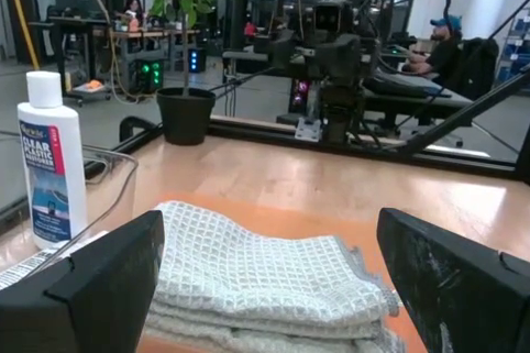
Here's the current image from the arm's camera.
Question: From the wrist camera's point of view, how high or low is the workstation at <288, 228> relative to the gripper's aim, in centimeters?
Answer: 13.5 centimetres down

Question: Is the workstation at <288, 228> leftward or rightward of the gripper?
Answer: right

Question: In this wrist-cam shot, is the small white blue-labelled bottle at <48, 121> on the left or the right side of the fingers?
Answer: left

Question: What advance is still needed to bring the fingertips level with the workstation at <288, 228>, in centimeters?
Answer: 22.1 centimetres

Question: Forward distance along the gripper's pointing direction, fingertips to the small white blue-labelled bottle, in centimeters?
Answer: 20.1 centimetres

